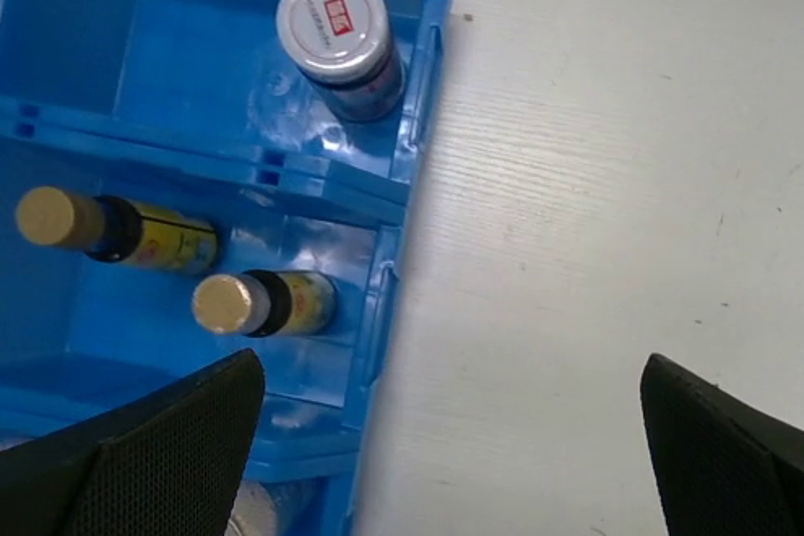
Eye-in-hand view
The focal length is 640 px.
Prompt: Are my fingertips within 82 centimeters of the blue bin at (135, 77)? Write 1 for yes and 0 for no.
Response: 1

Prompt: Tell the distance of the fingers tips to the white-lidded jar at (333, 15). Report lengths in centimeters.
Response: About 27.2 centimeters from the white-lidded jar at (333, 15).

